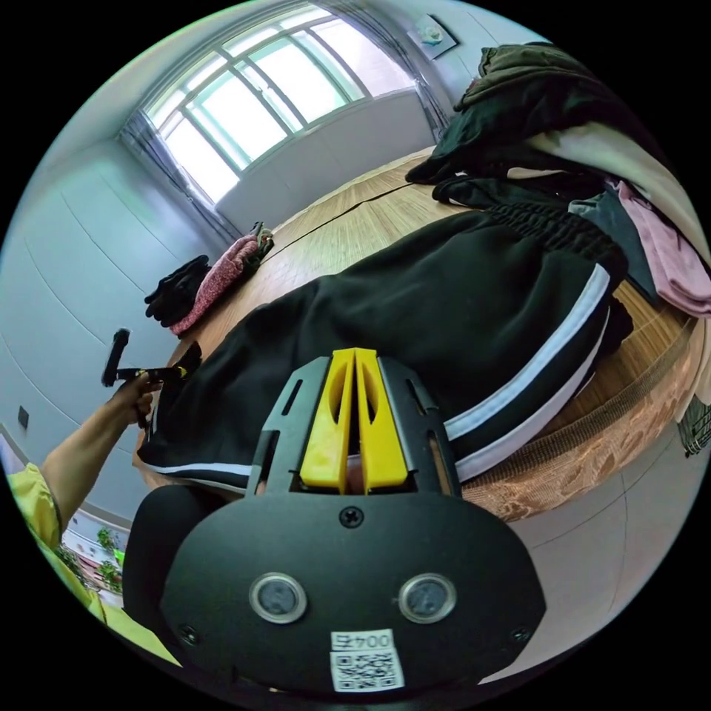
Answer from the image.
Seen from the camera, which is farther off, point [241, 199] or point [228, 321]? I'd go with point [241, 199].
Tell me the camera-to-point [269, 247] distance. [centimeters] About 111.6 centimeters.
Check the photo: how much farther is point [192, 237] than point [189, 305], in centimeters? About 109.6 centimeters further away.
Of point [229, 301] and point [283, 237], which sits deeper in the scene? My answer is point [283, 237].
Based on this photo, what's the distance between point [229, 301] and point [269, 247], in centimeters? They're about 46.9 centimeters apart.
